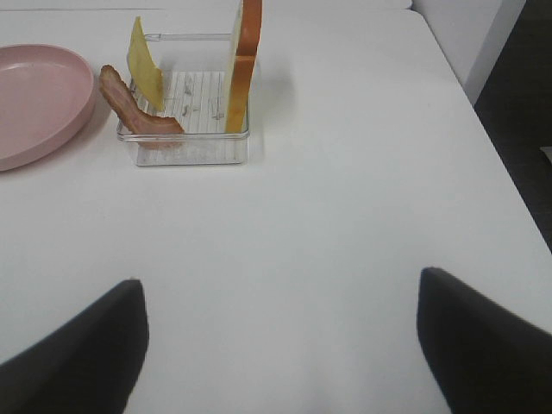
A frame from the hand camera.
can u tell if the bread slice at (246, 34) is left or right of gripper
left
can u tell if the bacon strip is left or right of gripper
left
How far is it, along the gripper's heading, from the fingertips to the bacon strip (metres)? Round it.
0.34 meters
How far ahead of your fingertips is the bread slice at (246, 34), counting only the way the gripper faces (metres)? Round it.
0.34 meters
